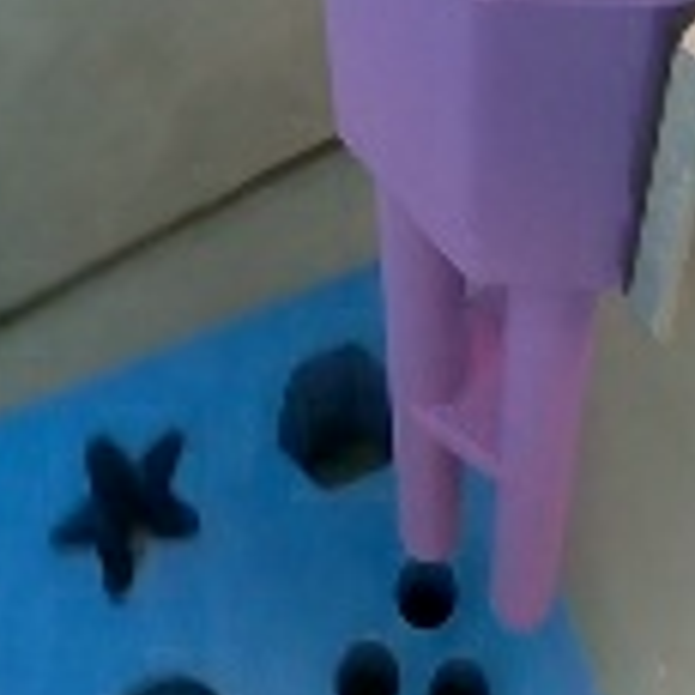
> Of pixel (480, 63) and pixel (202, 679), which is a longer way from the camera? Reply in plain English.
Checking pixel (480, 63) against pixel (202, 679), the farther from the camera turns out to be pixel (202, 679).
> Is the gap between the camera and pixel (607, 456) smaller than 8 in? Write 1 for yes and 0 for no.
0
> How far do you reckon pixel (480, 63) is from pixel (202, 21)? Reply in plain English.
In the real scene, pixel (480, 63) and pixel (202, 21) are separated by 11.4 in, point to point.
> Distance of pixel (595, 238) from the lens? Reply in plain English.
From the viewpoint of this photo, pixel (595, 238) is 6.0 in away.
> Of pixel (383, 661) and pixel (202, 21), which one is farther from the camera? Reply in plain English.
Between pixel (202, 21) and pixel (383, 661), the more distant from the lens is pixel (202, 21).
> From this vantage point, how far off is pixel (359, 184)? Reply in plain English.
The image puts pixel (359, 184) at a depth of 16.6 in.
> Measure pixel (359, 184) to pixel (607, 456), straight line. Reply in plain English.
The direct distance between pixel (359, 184) and pixel (607, 456) works out to 5.7 in.
